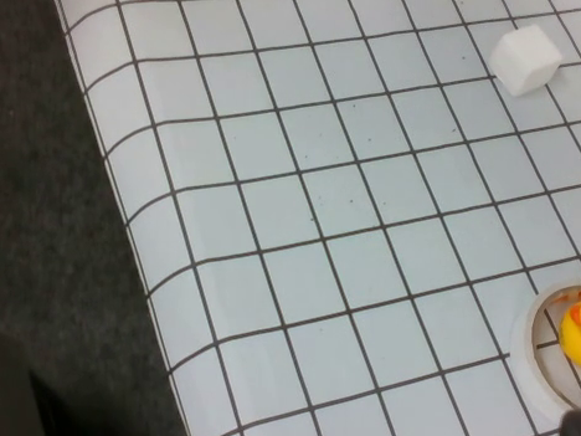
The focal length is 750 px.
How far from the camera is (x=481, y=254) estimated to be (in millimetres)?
413

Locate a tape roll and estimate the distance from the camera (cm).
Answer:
[530,353], 38.1 cm

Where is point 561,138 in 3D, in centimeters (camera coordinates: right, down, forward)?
(16.5, -4.8, 45.9)

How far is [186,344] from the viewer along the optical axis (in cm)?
36.5

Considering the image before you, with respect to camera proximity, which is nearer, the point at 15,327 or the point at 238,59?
the point at 238,59

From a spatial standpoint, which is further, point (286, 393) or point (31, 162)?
point (31, 162)

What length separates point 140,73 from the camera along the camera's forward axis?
432mm

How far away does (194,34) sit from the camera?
45.1 cm

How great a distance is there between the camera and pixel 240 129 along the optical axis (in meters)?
0.42

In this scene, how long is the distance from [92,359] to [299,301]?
2.315ft

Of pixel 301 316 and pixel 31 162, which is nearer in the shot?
pixel 301 316

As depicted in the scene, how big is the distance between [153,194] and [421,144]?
158 mm

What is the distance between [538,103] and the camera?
46.8cm

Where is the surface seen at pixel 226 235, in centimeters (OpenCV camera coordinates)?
(-3.4, 0.9, 39.4)

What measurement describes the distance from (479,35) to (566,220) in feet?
0.45

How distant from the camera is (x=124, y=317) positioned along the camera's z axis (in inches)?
41.38

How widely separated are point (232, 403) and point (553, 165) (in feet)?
0.78

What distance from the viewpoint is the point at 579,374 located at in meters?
0.39
